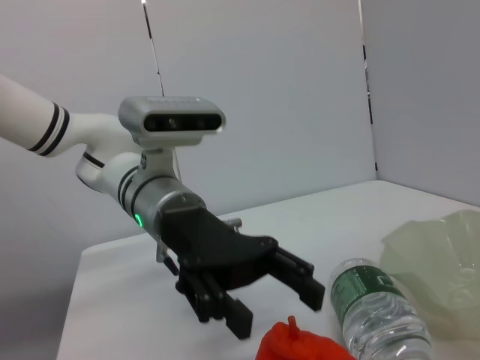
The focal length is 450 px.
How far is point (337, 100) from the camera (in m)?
0.933
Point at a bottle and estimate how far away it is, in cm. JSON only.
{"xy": [382, 326], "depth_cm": 33.1}
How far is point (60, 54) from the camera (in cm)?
78.6
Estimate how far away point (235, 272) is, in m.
0.326
